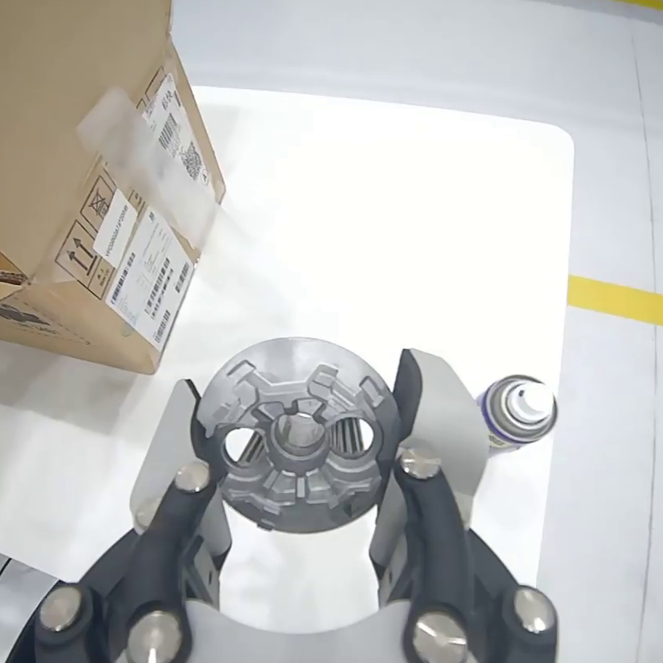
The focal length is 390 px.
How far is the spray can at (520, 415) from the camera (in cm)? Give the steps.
Real size ≈ 4.3 cm
Endpoints: (509, 375), (529, 443)
Size in pixels = √((529 − 509)² + (443 − 375)²) = 71 px
Depth = focal length × real size ÷ size in pixels = 390 × 4.3 ÷ 71 = 23.6 cm
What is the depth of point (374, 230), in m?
0.391
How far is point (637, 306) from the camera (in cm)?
96.5
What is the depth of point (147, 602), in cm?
6.4
